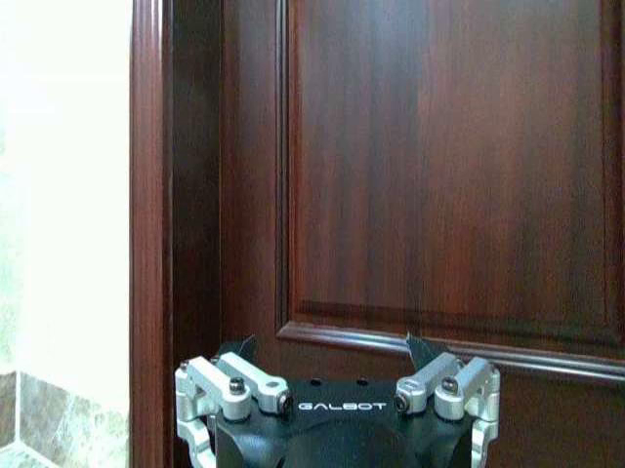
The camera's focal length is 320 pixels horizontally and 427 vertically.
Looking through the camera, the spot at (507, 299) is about 359 millimeters away.
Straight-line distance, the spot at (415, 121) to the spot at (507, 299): 194 millimeters.
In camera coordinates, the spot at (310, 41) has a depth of 479 millimeters.
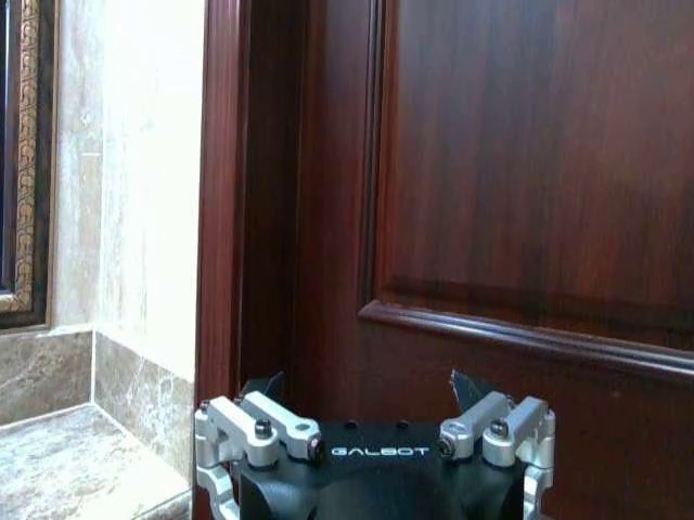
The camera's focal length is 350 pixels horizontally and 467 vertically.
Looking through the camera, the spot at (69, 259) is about 683 millimeters away.
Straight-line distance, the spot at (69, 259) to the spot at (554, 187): 821 millimeters.
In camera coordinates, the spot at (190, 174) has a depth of 537 millimeters.
